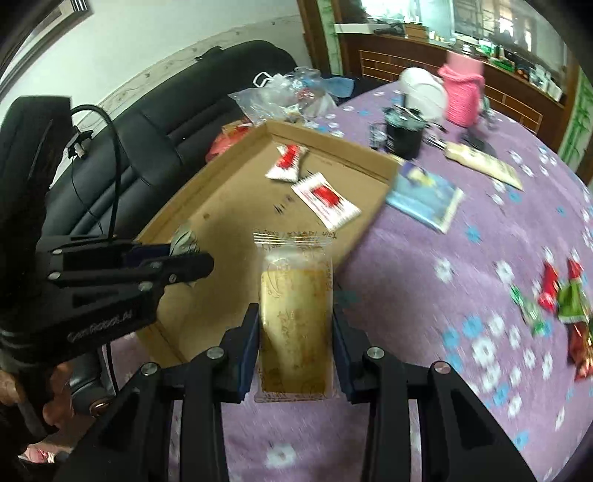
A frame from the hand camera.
What's the depth to the blue booklet near (421, 193)? Give it in metres. No need to be exact. Answer in a sentence.
The blue booklet near (421, 193) sits 0.22 m from the camera.
Check whether the long packet near (295, 369) measures more than 0.02 m from side to side.
Yes.
